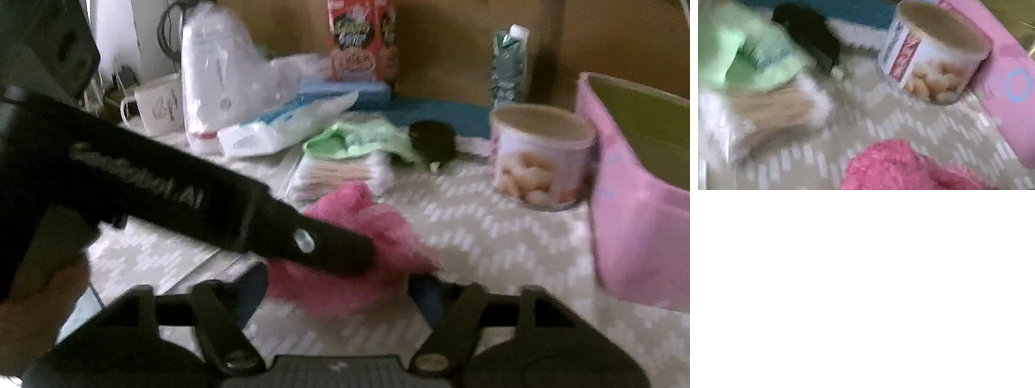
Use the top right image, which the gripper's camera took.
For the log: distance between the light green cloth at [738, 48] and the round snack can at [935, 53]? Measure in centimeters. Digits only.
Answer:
14.2
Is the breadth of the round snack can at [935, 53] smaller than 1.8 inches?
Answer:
No
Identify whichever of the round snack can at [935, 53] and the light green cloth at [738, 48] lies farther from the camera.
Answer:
round snack can
